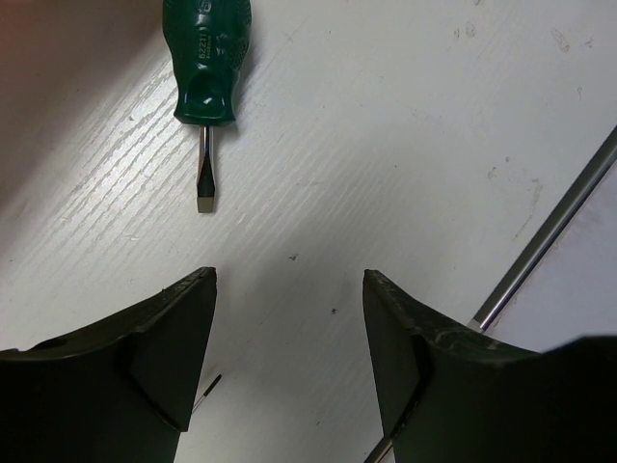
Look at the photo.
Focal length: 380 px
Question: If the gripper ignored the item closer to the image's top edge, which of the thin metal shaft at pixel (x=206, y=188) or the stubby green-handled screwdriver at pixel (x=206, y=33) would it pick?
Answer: the thin metal shaft

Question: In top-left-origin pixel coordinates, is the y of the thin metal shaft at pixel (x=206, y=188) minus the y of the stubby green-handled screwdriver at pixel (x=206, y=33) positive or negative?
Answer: positive

